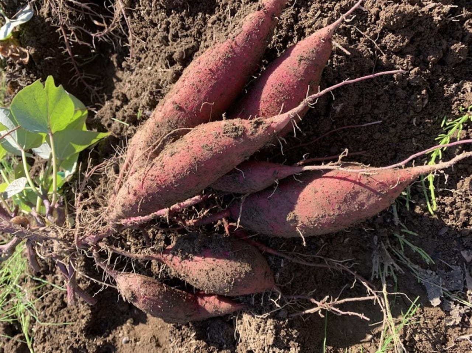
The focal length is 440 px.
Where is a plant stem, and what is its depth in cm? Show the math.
Position in the image: (54, 171)
Endpoints: (52, 133), (54, 206)
Apparent size = √((54 - 52)² + (206 - 133)²) = 73 px
Real size ≈ 7.8 cm
Depth = focal length · real size / apparent size = 440 · 7.8 / 73 = 47.0 cm
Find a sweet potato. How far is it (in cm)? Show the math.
Position in the image: (200, 159)
Endpoints: (105, 216), (398, 70)
Apparent size = √((398 - 105)² + (216 - 70)²) = 327 px
Real size ≈ 28.5 cm
Depth = focal length · real size / apparent size = 440 · 28.5 / 327 = 38.3 cm
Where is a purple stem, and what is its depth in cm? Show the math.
Position in the image: (68, 283)
Endpoints: (60, 261), (74, 305)
Apparent size = √((74 - 60)² + (305 - 261)²) = 46 px
Real size ≈ 5.0 cm
Depth = focal length · real size / apparent size = 440 · 5.0 / 46 = 47.8 cm
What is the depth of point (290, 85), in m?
0.392
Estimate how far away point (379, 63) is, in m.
0.419
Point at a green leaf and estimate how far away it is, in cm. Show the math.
Position in the image: (43, 107)
Endpoints: (10, 105), (74, 109)
Apparent size = √((74 - 10)² + (109 - 105)²) = 64 px
Real size ≈ 6.5 cm
Depth = focal length · real size / apparent size = 440 · 6.5 / 64 = 44.7 cm
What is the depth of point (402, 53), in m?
0.416
